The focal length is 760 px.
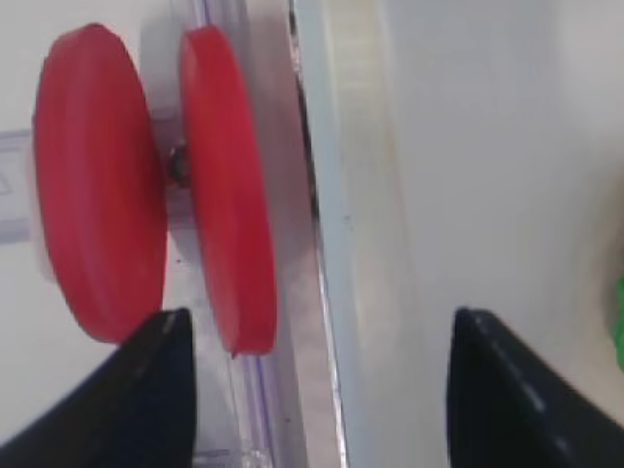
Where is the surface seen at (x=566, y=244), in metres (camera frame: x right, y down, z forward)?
(0.081, 0.003, 0.244)

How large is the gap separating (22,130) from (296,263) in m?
0.095

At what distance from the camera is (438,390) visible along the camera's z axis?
0.258 metres

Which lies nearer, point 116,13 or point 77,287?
point 77,287

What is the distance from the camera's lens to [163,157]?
0.234 m

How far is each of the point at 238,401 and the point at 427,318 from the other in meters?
0.068

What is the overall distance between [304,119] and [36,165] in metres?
0.098

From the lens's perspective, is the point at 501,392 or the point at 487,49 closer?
the point at 501,392

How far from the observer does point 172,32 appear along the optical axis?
0.228m

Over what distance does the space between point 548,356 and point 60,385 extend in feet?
0.524

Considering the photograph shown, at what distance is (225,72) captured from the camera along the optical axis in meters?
0.166

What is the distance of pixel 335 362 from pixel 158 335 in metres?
0.154

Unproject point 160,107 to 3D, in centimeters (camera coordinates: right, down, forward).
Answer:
(-4.7, -3.9, 23.4)

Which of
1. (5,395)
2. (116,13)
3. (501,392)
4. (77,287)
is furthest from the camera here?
(5,395)

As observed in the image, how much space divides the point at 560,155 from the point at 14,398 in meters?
0.193

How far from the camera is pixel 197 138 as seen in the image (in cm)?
17.5

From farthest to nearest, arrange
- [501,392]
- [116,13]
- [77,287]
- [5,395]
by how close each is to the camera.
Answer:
[5,395]
[116,13]
[77,287]
[501,392]

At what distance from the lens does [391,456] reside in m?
0.263

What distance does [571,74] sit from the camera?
230 mm

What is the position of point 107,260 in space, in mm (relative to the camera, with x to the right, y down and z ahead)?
(-44, 6, 165)

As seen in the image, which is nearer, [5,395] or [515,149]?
[515,149]

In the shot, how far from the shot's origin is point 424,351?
254 mm

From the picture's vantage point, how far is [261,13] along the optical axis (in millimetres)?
226
